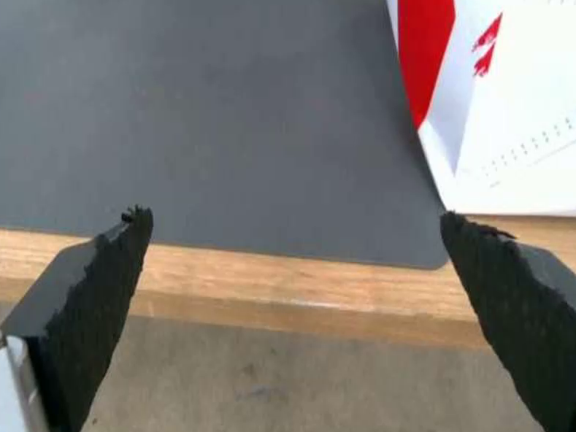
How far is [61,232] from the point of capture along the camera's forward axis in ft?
0.715

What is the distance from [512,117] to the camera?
0.184m

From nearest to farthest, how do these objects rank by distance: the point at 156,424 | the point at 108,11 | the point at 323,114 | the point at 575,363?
the point at 575,363
the point at 323,114
the point at 108,11
the point at 156,424

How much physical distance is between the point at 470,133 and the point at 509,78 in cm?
2.6

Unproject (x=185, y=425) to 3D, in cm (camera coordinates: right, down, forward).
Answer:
(-23.3, 35.8, 78.9)

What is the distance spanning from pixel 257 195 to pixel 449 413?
0.754 meters

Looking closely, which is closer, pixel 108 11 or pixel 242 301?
pixel 242 301

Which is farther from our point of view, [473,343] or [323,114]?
[323,114]

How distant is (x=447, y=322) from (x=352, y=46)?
218 mm

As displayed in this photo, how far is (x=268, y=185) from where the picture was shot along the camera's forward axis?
0.234 meters

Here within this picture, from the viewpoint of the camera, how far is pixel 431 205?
0.224m

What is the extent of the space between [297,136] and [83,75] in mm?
209

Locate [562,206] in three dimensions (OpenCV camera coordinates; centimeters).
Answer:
(15.5, -0.4, 20.7)

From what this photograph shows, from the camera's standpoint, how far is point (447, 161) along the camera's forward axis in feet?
0.682

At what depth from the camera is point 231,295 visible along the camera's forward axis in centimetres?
18.7

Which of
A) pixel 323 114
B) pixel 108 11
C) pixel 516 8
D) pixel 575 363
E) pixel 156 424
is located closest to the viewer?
pixel 575 363

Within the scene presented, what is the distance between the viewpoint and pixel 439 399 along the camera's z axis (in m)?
0.809

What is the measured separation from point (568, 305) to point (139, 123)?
0.895ft

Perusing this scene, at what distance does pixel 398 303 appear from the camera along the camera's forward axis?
0.187m

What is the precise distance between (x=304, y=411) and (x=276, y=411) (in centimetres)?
6.4

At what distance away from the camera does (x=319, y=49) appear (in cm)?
33.0

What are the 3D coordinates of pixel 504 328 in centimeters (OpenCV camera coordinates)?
(5.9, 2.3, 9.9)

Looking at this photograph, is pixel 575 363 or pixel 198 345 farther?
pixel 198 345
